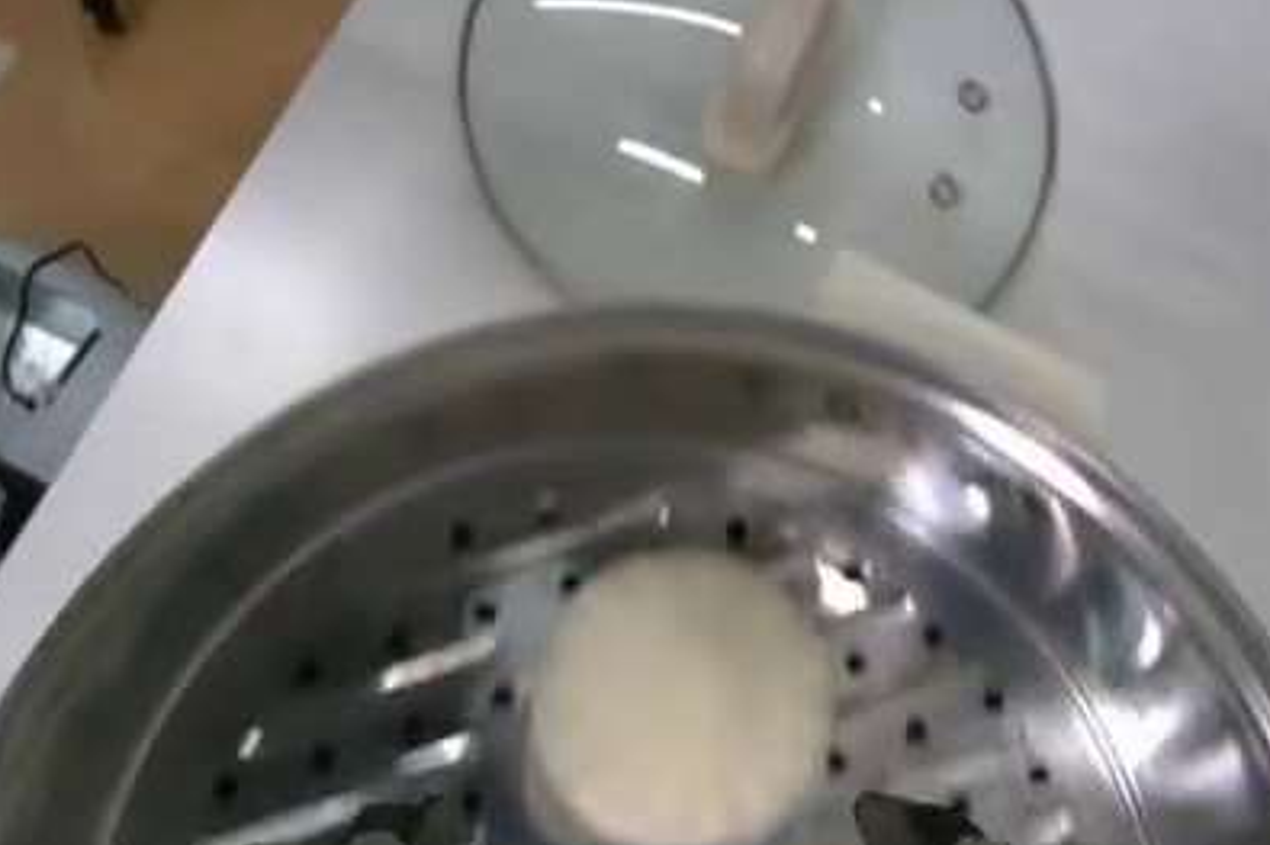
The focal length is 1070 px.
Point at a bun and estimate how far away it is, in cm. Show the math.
Location: (680, 698)
Endpoints: (522, 705), (834, 705)
Span in pixels = 834 - 522 = 312 px
True span: about 7.7 cm
Distance = focal length * true span / span in pixels = 1070 * 7.7 / 312 = 26.4 cm
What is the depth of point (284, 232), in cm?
46.3
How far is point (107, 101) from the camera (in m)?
1.27
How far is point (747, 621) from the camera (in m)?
0.26
